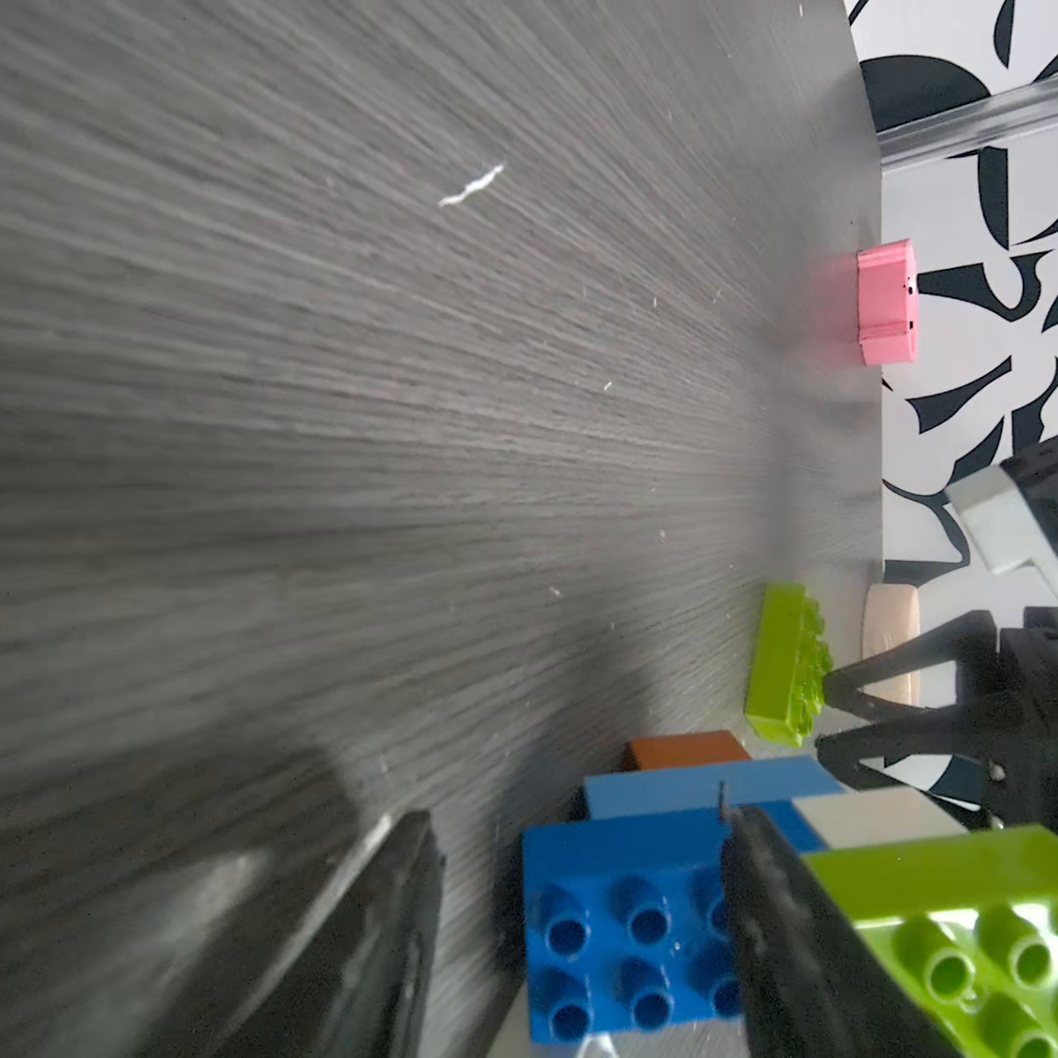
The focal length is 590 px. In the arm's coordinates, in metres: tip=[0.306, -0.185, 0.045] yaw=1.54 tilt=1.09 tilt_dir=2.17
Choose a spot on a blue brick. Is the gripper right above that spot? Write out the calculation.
Blue brick: at (624, 923)
Going straight down, the gripper lands at: (439, 803)
Gap right in the image ≈ 0.021 m
Gap up in the image ≈ -0.021 m
Image right, in the arm's axes = (cos(yaw), sin(yaw)) = (cos(1.54), sin(1.54)) = (0.031, 1.000)
Image up, in the arm's axes = (-sin(yaw), cos(yaw)) = (-1.000, 0.031)
Move = gap right × image right + gap up × image up = 0.021 × (0.031, 1.000) + (-0.021) × (-1.000, 0.031) = (0.022, 0.020) m
New position = tip + move = (0.306, -0.185) + (0.022, 0.020) = (0.328, -0.165) m
Distance to move = √(0.022² + 0.020²) = 0.030 m
Lined up (within 0.02 m)? 0.030 ≥ 0.02, so no
